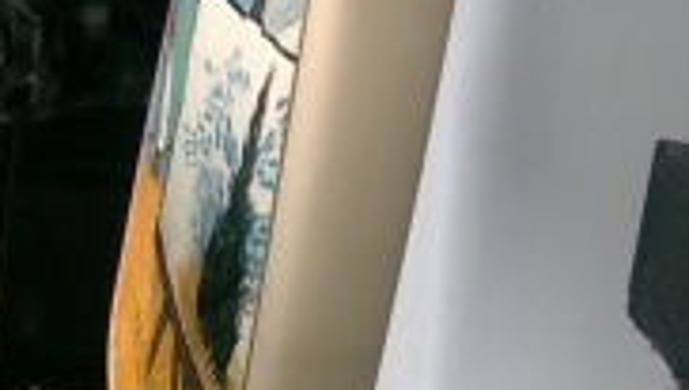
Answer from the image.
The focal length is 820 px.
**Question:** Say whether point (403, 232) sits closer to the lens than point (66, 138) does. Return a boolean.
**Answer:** true

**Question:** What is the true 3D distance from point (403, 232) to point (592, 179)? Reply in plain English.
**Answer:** Best guess: 131 mm.

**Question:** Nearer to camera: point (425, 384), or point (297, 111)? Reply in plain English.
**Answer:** Going with point (297, 111).

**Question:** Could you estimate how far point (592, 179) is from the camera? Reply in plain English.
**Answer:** I'd estimate 193 mm.

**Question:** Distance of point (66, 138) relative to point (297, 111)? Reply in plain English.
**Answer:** The distance is about 1494 mm.

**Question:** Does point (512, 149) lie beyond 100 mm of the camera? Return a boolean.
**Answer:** true

